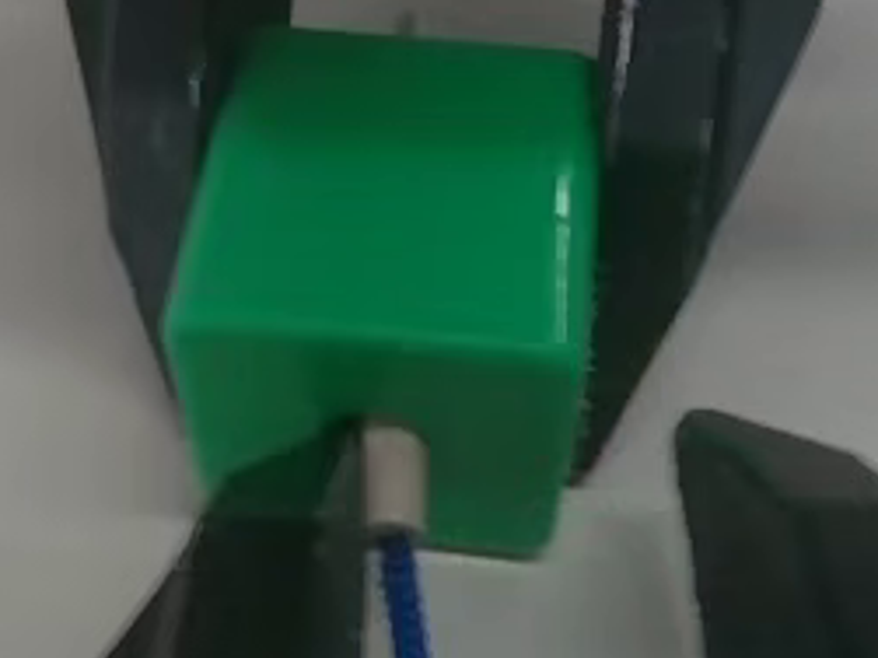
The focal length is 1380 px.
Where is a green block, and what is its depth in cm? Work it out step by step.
Location: (390, 236)
Edge pixels: (177, 268), (588, 309)
Span in the image = sqrt((588 - 177)^2 + (309 - 268)^2) = 413 px
Actual span: about 2.9 cm
Distance from the camera = focal length * actual span / span in the image = 1380 * 2.9 / 413 = 9.7 cm
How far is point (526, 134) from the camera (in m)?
0.104
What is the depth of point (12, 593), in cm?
11.4
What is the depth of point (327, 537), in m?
0.078
